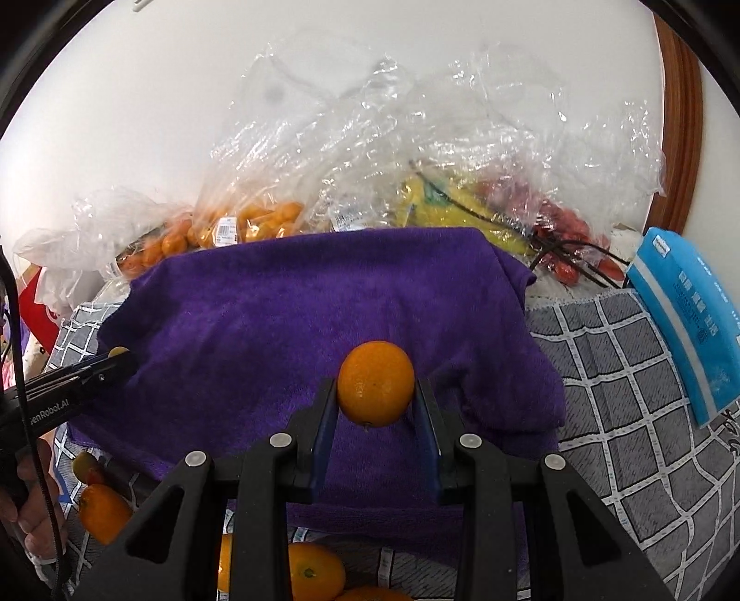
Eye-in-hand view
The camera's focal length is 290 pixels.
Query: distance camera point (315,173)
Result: That's 0.278 m.
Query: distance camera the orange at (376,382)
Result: That's 0.105 m.
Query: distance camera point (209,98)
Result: That's 0.256 m.
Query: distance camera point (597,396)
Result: That's 0.133 m.
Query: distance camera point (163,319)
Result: That's 0.226 m.
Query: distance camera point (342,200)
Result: That's 0.257 m.
